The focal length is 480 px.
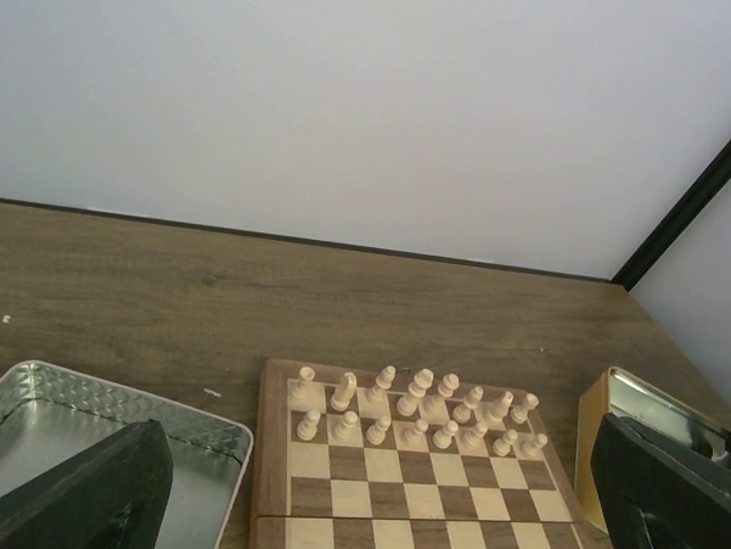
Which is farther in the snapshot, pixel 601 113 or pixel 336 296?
pixel 601 113

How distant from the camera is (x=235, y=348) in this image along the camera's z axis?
0.471 m

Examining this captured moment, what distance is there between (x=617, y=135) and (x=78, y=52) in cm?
68.7

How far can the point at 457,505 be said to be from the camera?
39.1 centimetres

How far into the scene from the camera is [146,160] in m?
0.554

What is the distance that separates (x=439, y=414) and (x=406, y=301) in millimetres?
191

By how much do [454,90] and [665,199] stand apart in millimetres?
476

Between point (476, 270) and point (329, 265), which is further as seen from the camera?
point (476, 270)

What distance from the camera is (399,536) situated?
356mm

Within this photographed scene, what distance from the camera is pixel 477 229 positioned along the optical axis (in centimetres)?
74.7

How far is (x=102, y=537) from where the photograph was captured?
0.265 ft

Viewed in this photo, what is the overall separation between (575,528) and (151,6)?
24.34 inches

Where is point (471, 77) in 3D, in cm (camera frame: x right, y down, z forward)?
(13.0, -24.1, 57.6)

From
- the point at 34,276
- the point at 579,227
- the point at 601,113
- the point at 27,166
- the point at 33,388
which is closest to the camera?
the point at 33,388

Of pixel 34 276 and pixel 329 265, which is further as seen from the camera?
pixel 329 265

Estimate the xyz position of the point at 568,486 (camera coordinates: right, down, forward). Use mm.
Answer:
(193, 201, 442)

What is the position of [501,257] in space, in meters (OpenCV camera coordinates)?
(0.232, -0.029, 0.804)

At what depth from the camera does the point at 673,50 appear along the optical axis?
61.3 cm

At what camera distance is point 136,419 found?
14.62 inches

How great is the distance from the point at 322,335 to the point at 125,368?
19.5 centimetres

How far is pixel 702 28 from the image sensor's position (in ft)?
1.975

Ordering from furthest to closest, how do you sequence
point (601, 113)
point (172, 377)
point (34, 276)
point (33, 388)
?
point (601, 113), point (34, 276), point (172, 377), point (33, 388)

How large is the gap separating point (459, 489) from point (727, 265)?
0.650m
